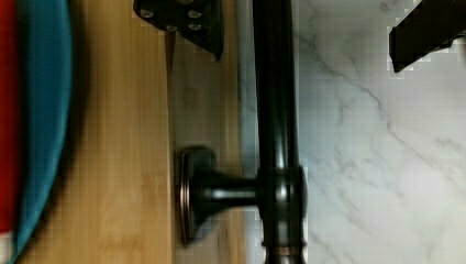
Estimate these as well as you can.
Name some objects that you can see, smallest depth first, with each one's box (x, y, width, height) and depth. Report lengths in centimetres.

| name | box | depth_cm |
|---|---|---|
| red object | [0, 0, 20, 234] | 14.9 |
| blue plate | [10, 0, 63, 264] | 15.2 |
| black metal rail | [134, 0, 173, 264] | 17.8 |

